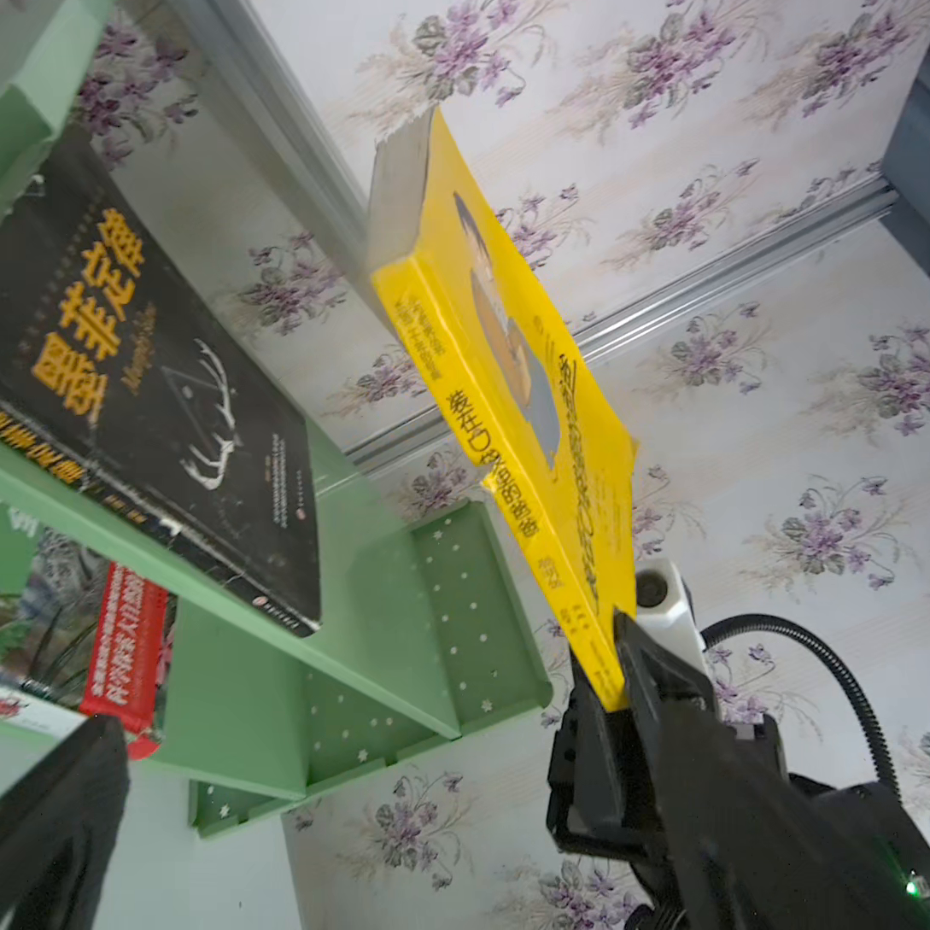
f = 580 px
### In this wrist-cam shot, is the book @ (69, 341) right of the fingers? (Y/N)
N

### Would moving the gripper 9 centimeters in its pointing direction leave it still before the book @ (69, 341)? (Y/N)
Y

